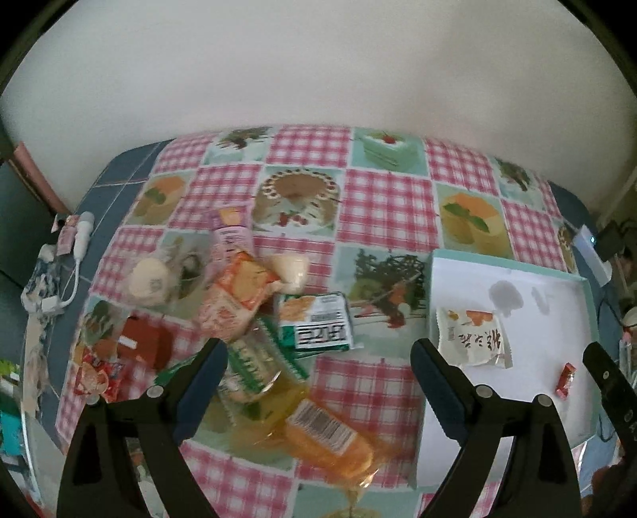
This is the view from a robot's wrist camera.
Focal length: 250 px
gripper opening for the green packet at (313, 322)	0.061 m
